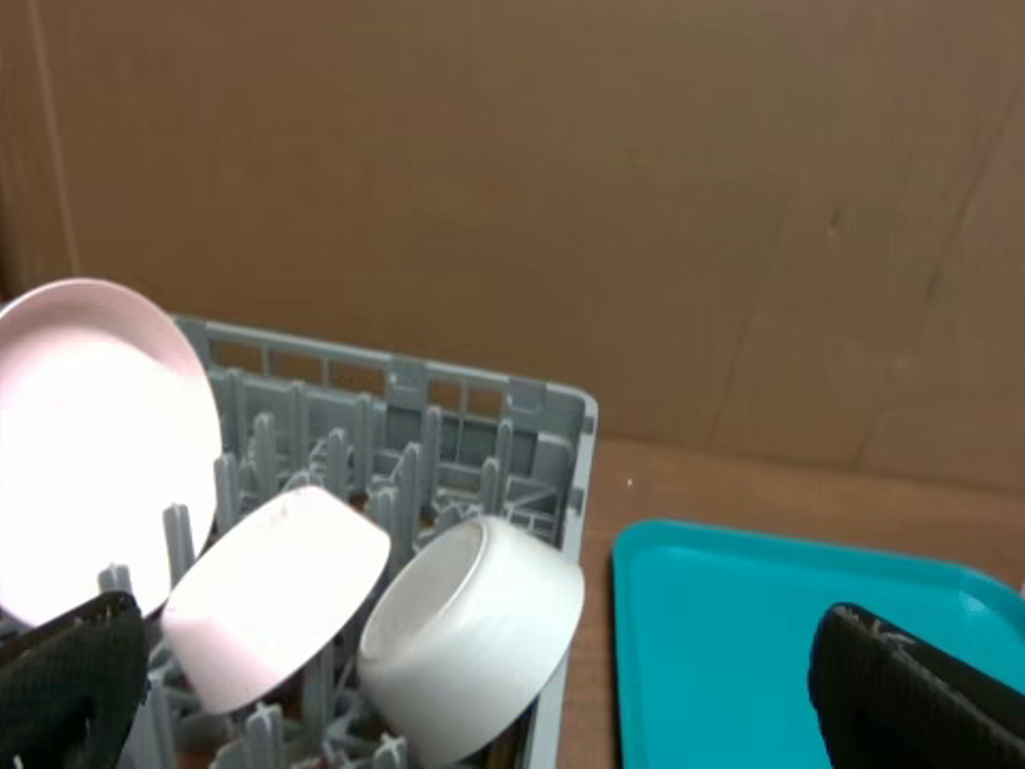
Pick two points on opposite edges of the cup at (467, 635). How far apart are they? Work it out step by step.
Real size ≈ 10.3 cm
Edges: (385, 718), (554, 549)
Size in pixels = √((554 − 385)² + (718 − 549)²) = 239 px
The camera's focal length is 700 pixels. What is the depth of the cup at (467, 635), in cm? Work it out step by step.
Depth = focal length × real size / size in pixels = 700 × 10.3 / 239 = 30.2 cm
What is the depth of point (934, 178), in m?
0.548
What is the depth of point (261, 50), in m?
0.570
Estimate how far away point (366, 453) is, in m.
0.539
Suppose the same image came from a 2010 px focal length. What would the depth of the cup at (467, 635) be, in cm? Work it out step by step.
Depth = focal length × real size / size in pixels = 2010 × 10.3 / 239 = 86.6 cm
